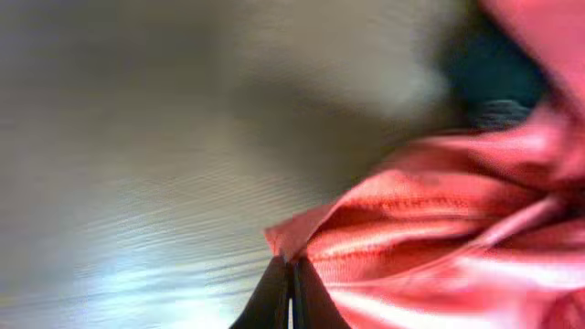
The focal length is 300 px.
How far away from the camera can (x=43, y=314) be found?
223mm

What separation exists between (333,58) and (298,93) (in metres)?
0.023

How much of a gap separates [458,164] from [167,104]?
5.86 inches

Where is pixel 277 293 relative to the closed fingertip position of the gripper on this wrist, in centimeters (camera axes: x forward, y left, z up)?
(-2.7, 0.3, 0.5)

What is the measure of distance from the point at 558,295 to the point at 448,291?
0.052 m

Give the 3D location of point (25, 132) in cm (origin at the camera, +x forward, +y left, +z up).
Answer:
(17.6, 15.9, 1.8)

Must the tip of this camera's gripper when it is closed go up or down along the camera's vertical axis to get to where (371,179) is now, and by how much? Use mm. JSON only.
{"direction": "up", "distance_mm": 27}

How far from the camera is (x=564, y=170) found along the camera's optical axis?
5.23 inches

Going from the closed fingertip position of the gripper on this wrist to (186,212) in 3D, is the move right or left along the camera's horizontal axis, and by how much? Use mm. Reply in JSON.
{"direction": "left", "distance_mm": 61}

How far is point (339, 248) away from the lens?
0.480 ft

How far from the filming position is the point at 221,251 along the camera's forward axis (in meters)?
0.180

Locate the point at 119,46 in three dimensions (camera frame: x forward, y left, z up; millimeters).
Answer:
(151, 87, 60)

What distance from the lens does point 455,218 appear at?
0.144 meters

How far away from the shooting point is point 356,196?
14.5 cm

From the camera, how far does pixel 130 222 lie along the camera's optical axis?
0.184 meters

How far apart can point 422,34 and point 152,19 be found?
12.7cm

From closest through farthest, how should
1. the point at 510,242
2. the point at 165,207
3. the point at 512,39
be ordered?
the point at 512,39 → the point at 510,242 → the point at 165,207

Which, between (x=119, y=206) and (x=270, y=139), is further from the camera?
(x=119, y=206)

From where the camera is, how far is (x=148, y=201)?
0.177 m

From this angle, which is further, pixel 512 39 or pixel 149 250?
pixel 149 250

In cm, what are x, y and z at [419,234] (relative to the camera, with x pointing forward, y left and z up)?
(14.6, -6.4, -3.5)

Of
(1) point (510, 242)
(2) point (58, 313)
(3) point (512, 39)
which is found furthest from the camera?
(2) point (58, 313)

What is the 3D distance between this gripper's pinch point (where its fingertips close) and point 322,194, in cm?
6.8

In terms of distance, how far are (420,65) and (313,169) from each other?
0.228 feet

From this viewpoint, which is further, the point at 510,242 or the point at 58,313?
the point at 58,313

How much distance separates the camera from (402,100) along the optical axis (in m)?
0.137

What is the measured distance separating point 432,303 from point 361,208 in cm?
6.3
